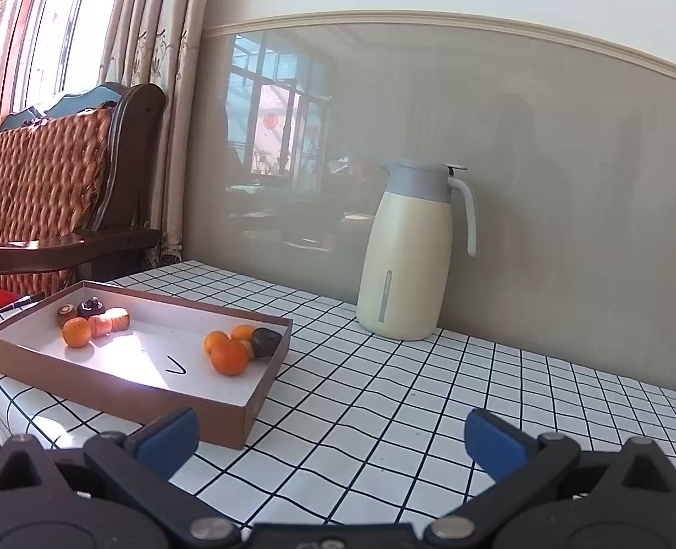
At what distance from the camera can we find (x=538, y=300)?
64.8 cm

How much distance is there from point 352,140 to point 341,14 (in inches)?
10.95

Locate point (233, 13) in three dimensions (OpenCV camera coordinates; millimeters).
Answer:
(-244, -633, 818)

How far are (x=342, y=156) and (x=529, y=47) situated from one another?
1.340 feet

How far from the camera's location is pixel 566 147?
1.938 ft

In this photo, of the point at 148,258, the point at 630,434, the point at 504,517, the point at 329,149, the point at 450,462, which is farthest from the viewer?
the point at 148,258

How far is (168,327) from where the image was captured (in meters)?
0.53

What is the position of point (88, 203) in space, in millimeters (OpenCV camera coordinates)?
(-535, -167, 763)

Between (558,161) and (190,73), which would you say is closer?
(558,161)

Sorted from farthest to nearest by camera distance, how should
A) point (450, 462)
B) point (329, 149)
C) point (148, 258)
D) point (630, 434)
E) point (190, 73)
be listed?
point (148, 258) > point (190, 73) > point (329, 149) > point (630, 434) > point (450, 462)

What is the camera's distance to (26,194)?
88.5 centimetres

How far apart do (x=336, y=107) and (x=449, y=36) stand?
0.26 meters

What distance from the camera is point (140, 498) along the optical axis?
57mm

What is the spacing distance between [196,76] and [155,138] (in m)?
0.18

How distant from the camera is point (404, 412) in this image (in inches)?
16.77

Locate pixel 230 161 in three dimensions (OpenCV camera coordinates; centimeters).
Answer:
(-23.5, -25.2, 86.2)

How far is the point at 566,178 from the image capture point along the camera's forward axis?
1.966 feet

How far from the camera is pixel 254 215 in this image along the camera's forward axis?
0.85 m

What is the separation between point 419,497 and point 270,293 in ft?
1.70

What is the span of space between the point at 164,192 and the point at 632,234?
3.155ft

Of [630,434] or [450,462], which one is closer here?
[450,462]

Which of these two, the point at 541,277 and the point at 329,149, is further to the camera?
the point at 329,149

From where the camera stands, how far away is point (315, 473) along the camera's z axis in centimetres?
31.3
